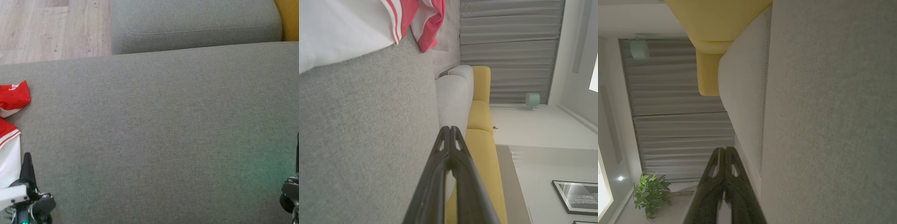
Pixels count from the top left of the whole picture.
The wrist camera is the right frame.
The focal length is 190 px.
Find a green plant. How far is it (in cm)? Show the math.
Location: (650, 194)
Edges: (650, 175), (653, 218)
Size in pixels = sqrt((653 - 650)**2 + (218 - 175)**2) = 43 px
Actual size ~ 79.9 cm
Depth = focal length * actual size / size in pixels = 190 * 79.9 / 43 = 353.0 cm
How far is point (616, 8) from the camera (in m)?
1.616
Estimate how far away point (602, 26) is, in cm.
230.6
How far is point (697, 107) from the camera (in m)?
3.856
